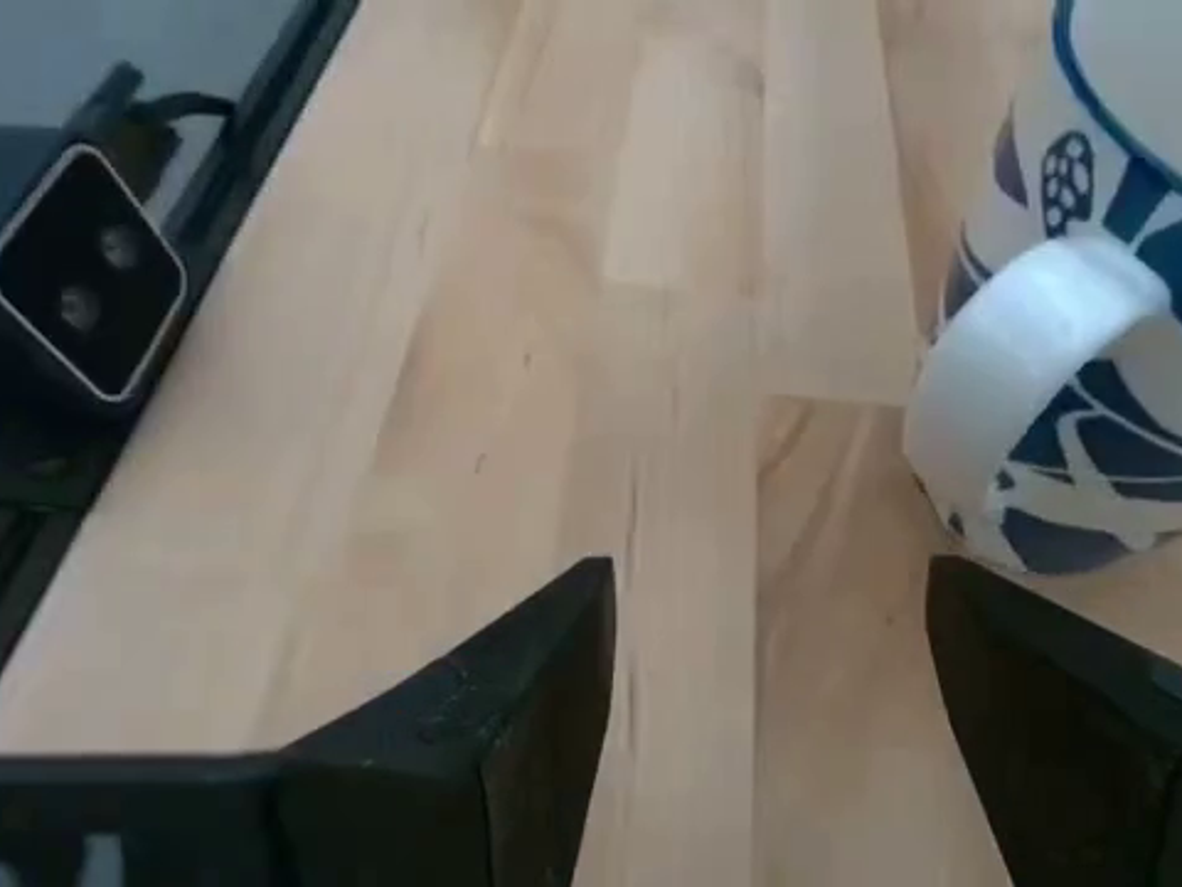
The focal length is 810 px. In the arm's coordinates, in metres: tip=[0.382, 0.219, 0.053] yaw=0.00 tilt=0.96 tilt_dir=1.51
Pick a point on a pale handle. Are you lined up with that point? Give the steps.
Pale handle: pixel (1047, 316)
Going straight down, the gripper lands at: (727, 730)
Error right in the picture ≈ 0.036 m
Error up in the picture ≈ 0.033 m
Picture right, in the arm's axes = (cos(yaw), sin(yaw)) = (cos(0.00), sin(0.00)) = (1.000, 0.000)
Picture up, in the arm's axes = (-sin(yaw), cos(yaw)) = (0.000, 1.000)
Move = error right × picture right + error up × picture up = 0.036 × (1.000, 0.000) + 0.033 × (0.000, 1.000) = (0.036, 0.033) m
Goal = tip + move = (0.382, 0.219) + (0.036, 0.033) = (0.418, 0.252) m
Length of the move = √(0.036² + 0.033²) = 0.049 m
Lined up (within 0.02 m)? 0.049 ≥ 0.02, so no
